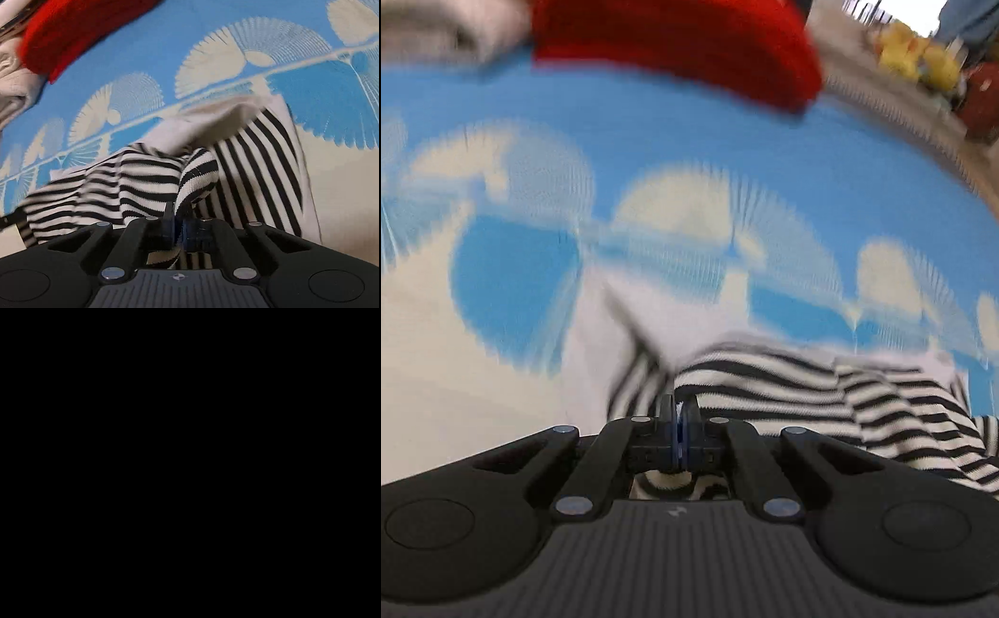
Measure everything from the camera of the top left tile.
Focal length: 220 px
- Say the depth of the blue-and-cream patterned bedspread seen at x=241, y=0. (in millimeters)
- 413 mm
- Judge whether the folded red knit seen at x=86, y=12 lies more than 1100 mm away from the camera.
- no
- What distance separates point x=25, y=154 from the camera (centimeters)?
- 61.8 cm
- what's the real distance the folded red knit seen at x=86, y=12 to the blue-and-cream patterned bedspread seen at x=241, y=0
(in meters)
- 0.466 m
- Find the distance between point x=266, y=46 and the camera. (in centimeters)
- 32.7 cm
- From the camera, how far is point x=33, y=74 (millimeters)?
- 715 mm
